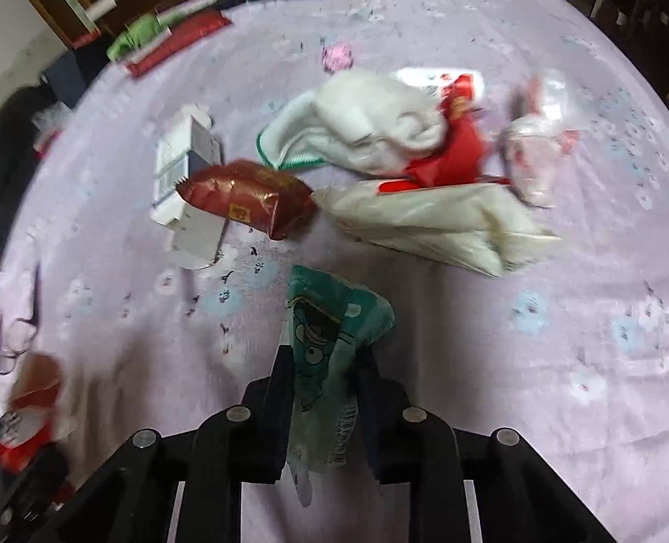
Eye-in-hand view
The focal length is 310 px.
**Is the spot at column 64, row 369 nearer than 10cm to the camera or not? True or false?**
False

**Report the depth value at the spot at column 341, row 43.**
24.6cm

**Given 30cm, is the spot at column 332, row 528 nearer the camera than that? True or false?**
True

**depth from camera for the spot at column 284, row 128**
14.6cm

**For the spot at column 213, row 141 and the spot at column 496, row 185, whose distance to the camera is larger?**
The spot at column 213, row 141

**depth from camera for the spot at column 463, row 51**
21.6cm

